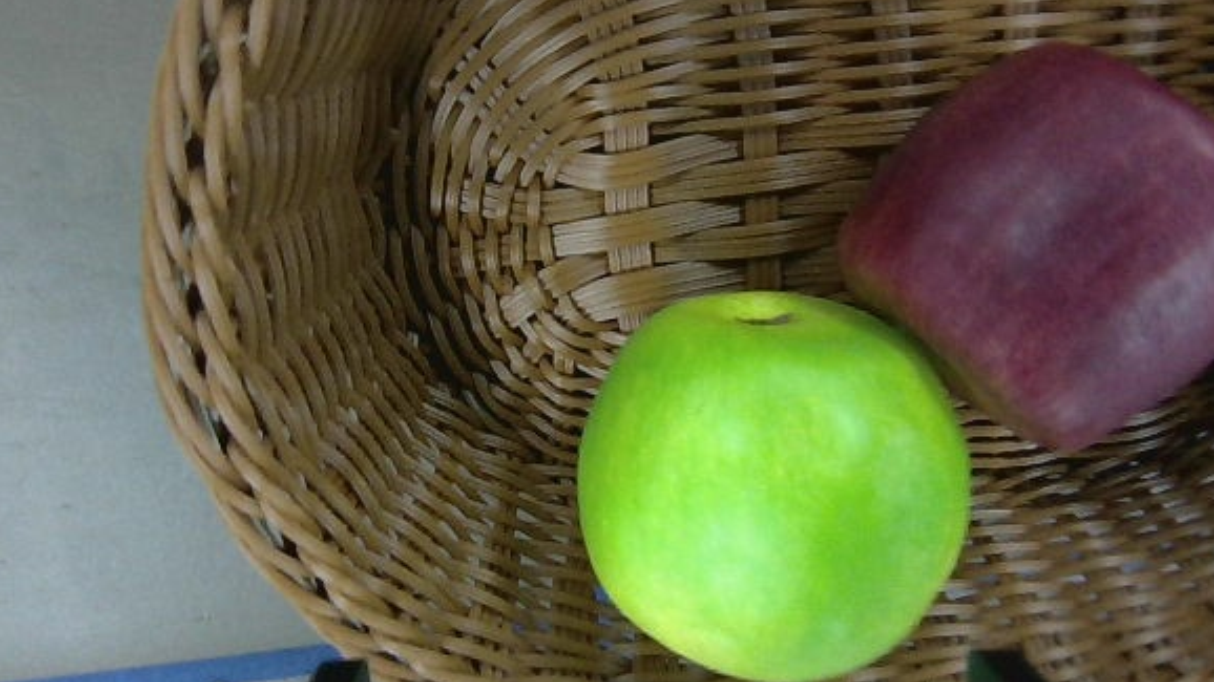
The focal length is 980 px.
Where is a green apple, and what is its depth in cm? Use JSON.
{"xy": [778, 487], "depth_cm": 17.9}
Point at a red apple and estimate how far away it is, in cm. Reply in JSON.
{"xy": [1059, 240], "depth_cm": 17.7}
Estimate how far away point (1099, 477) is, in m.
0.275
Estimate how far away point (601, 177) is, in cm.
23.6
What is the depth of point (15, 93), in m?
0.223
